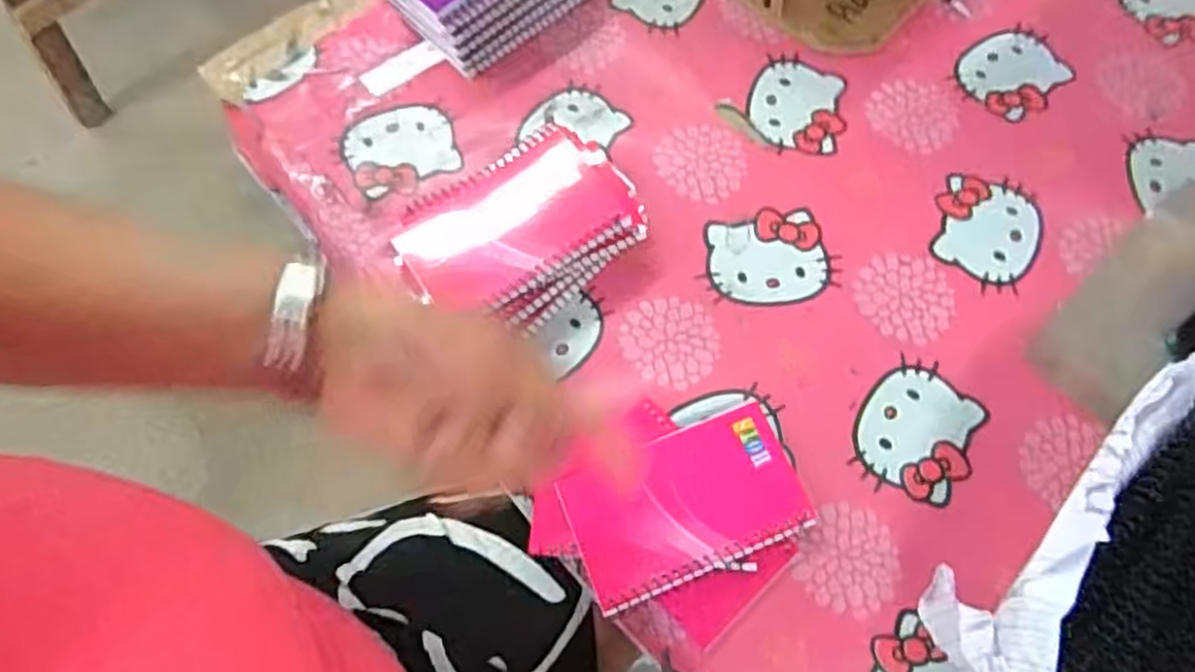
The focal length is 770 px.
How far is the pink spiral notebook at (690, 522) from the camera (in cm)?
45.1
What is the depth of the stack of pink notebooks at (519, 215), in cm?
50.9
